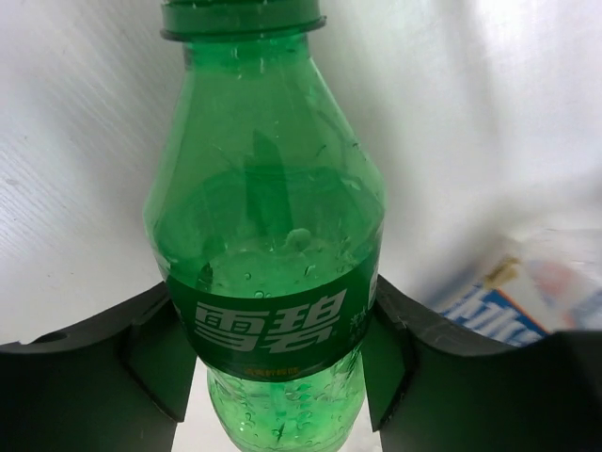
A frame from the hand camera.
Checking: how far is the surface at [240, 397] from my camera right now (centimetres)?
10.8 cm
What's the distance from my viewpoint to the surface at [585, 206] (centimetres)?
14.1 cm
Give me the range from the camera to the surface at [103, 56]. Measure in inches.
4.5 in
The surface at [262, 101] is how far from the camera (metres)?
0.067 m
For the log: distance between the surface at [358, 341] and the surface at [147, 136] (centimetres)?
10.0 cm
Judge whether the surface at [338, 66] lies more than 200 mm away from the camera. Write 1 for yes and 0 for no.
0
